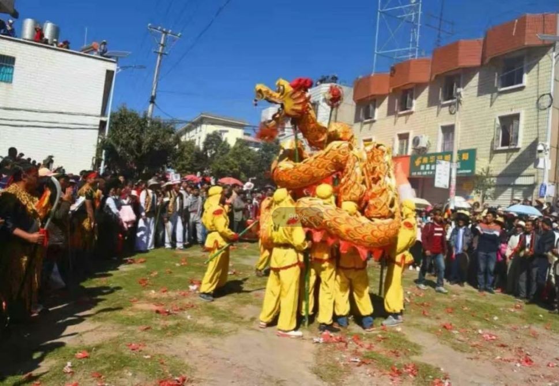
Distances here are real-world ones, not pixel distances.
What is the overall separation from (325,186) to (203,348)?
2469mm

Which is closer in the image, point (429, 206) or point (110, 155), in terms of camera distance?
point (429, 206)

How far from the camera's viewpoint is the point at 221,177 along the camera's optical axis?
3391 cm

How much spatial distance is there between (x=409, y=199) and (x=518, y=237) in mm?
4138

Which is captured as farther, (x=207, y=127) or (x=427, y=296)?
(x=207, y=127)

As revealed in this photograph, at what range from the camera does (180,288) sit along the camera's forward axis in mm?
7242

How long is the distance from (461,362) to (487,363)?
312 millimetres

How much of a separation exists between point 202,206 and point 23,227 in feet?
25.8

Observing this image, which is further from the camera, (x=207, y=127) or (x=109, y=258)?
(x=207, y=127)

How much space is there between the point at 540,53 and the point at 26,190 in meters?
17.8

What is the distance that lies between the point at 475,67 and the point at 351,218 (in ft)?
54.0

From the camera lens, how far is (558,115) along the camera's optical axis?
16.4m

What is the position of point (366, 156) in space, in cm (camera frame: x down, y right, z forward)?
(-53, 125, 645)

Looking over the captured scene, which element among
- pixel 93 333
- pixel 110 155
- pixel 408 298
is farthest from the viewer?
pixel 110 155

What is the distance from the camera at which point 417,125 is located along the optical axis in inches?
861

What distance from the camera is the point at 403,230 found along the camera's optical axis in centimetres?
636

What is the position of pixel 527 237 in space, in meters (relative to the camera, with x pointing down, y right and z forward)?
(0.89, 4.97, 9.03)

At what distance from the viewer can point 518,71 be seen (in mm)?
17453

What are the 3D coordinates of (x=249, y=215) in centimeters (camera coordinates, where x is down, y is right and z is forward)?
(75, -100, 1509)

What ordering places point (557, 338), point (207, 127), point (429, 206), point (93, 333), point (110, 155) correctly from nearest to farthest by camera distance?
1. point (93, 333)
2. point (557, 338)
3. point (429, 206)
4. point (110, 155)
5. point (207, 127)

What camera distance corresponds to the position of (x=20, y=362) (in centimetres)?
407

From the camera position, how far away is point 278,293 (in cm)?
565

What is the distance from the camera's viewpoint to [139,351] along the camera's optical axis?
14.9 ft
